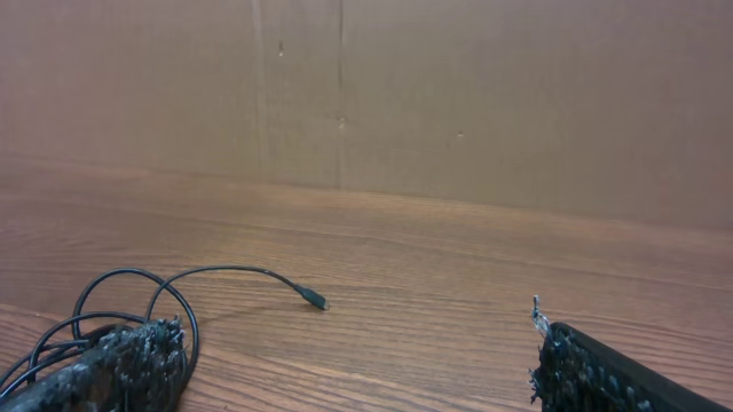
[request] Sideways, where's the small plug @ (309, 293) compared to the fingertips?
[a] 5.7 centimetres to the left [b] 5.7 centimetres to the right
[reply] [a]
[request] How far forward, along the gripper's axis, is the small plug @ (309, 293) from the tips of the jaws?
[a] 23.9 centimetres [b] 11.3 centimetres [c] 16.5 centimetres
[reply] [a]
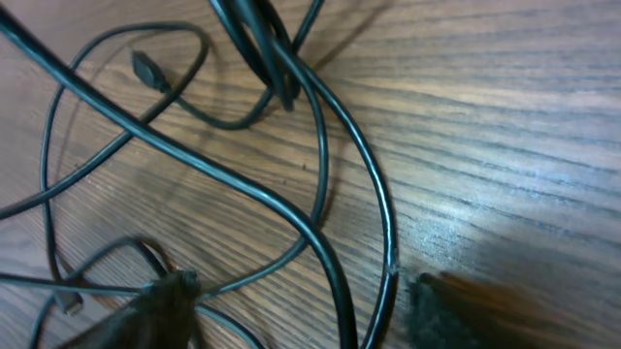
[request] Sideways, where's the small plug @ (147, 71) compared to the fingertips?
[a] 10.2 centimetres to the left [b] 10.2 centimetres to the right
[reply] [a]
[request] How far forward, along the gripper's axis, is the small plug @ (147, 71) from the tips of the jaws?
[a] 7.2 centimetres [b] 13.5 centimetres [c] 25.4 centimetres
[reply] [b]
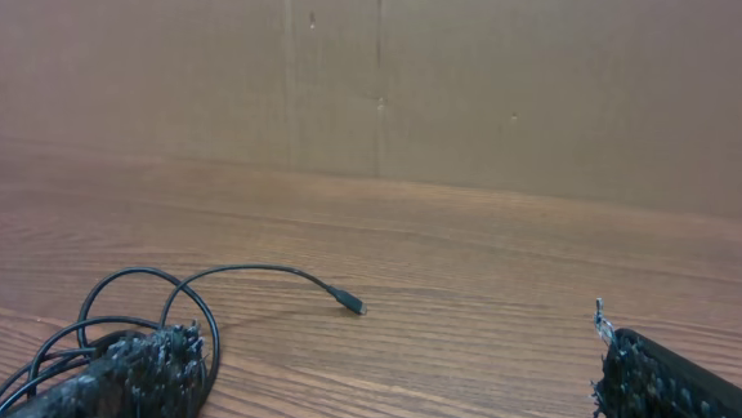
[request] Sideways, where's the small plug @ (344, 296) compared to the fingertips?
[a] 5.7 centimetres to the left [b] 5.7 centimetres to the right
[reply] [a]
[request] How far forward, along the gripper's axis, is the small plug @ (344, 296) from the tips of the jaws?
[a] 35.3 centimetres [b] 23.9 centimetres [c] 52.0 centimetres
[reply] [b]
